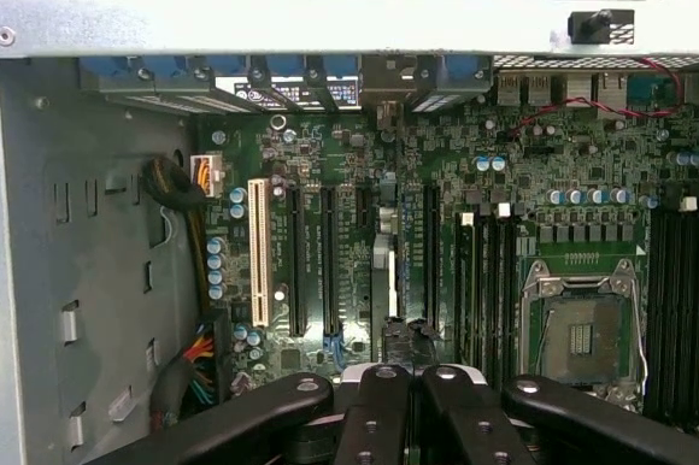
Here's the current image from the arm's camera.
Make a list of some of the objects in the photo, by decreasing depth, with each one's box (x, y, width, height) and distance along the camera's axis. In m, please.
- black cable bundle: [149, 354, 46, 77], 0.225 m
- black cable bundle: [142, 155, 66, 158], 0.219 m

